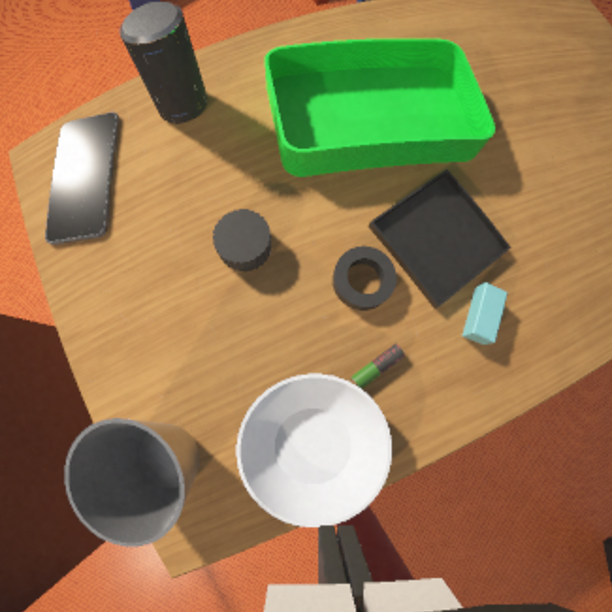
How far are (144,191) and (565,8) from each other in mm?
651

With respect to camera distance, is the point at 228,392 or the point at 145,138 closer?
the point at 228,392

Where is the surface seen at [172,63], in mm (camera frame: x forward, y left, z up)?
(325, 110, 211)

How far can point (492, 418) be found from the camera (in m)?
0.38

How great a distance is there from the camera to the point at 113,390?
0.37 m

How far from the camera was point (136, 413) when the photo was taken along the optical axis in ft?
1.21

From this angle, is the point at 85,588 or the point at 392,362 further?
the point at 85,588

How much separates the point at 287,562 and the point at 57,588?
846mm

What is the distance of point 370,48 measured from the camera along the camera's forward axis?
1.314ft

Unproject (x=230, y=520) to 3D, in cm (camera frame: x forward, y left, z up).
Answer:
(35.3, 6.8, -19.0)

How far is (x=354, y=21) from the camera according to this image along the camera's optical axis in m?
0.45

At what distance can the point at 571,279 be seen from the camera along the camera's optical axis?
403 mm

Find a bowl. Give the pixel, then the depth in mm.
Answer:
(313, 450), 362 mm

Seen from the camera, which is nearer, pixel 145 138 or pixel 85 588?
pixel 145 138

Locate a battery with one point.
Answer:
[377, 366]

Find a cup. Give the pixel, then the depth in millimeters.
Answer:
(130, 479), 333 millimeters

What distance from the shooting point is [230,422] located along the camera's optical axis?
1.210 feet

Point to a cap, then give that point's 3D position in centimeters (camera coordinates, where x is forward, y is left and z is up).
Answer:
(241, 240), at (36.7, 5.4, 5.7)

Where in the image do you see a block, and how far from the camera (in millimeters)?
(484, 313), 365 millimeters

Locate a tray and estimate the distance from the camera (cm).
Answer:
(439, 238), 40.1 cm

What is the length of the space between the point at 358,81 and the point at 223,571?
4.339 feet

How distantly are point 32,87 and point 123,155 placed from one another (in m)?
1.62

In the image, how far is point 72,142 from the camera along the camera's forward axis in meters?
0.41
